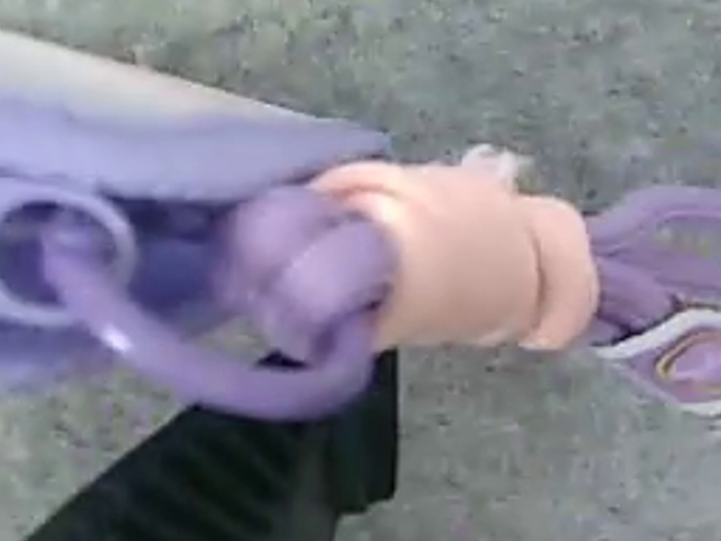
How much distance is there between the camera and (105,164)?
87 mm

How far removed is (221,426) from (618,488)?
15.4 centimetres

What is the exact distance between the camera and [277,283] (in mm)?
92

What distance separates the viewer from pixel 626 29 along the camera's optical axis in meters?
0.27

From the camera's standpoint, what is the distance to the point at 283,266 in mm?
92

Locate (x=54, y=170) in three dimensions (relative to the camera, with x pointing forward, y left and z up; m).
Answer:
(0.086, 0.020, 0.007)

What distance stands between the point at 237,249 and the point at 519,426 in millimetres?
171

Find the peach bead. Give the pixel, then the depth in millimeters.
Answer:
(452, 260), 102 millimeters

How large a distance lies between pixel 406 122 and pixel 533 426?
72mm

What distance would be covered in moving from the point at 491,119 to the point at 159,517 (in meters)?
0.18

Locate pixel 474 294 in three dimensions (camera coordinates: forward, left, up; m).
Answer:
(0.104, -0.009, -0.002)

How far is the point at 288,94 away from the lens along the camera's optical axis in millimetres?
286

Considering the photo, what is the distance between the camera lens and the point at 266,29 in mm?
291

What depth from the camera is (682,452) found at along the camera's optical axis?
24.7 centimetres

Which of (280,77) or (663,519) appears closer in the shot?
(663,519)

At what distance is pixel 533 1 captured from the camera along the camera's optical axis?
280 millimetres
